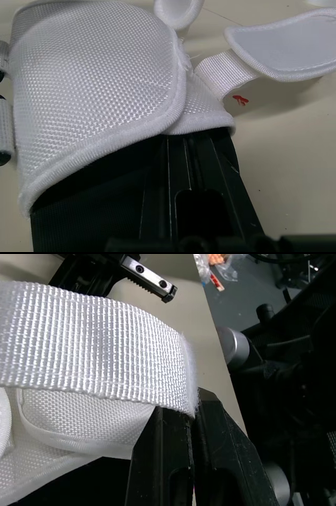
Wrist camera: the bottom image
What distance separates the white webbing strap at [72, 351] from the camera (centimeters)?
Around 5.8 centimeters.
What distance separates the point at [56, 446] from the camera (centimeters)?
Around 11.0 centimeters.
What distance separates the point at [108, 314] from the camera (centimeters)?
Around 6.4 centimeters.
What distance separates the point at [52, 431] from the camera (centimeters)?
Around 11.0 centimeters.
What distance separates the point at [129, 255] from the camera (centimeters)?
Around 17.8 centimeters.
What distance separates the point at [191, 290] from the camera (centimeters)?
Around 29.3 centimeters.
